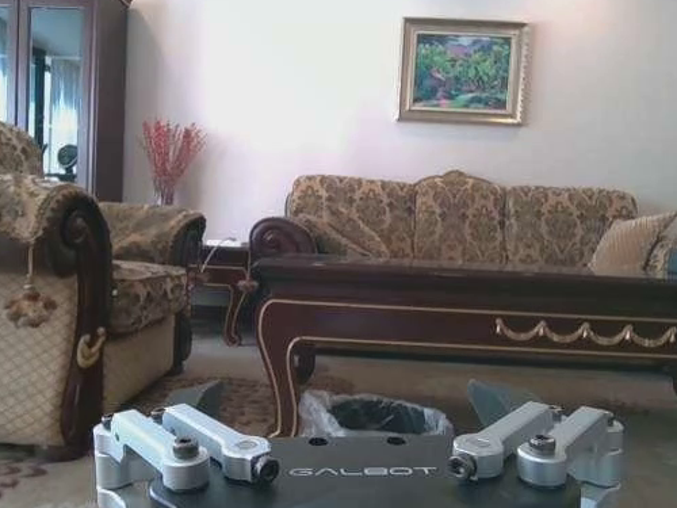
[INFO] the trash bin at (329, 416) depth value (feet): 2.9
[INFO] depth to the framed painting at (465, 65) (feet): 10.9
[INFO] width (the framed painting at (465, 65)) (feet): 2.5
